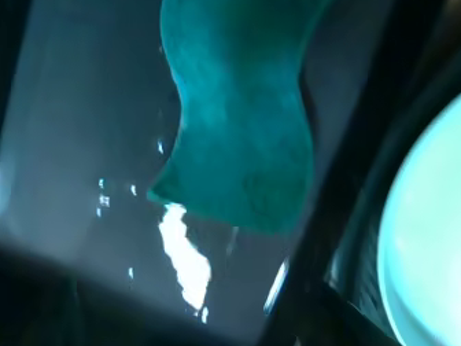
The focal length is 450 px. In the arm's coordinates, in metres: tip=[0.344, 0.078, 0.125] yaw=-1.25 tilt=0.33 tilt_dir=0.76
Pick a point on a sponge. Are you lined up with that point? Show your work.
Sponge: at (242, 89)
Going straight down, the gripper lands at: (221, 184)
Gap right in the picture: about 0.008 m
Gap up in the picture: about 0.042 m
Picture right, in the arm's axes = (cos(yaw), sin(yaw)) = (cos(-1.25), sin(-1.25)) = (0.315, -0.949)
Picture up, in the arm's axes = (-sin(yaw), cos(yaw)) = (0.949, 0.315)
Move = gap right * picture right + gap up * picture up = 0.008 * (0.315, -0.949) + 0.042 * (0.949, 0.315) = (0.042, 0.006) m
Target = tip + move = (0.344, 0.078) + (0.042, 0.006) = (0.386, 0.084) m
Length of the move = sqrt(0.042^2 + 0.006^2) = 0.042 m
Lined up (within 0.02 m)? 0.042 >= 0.02, so no
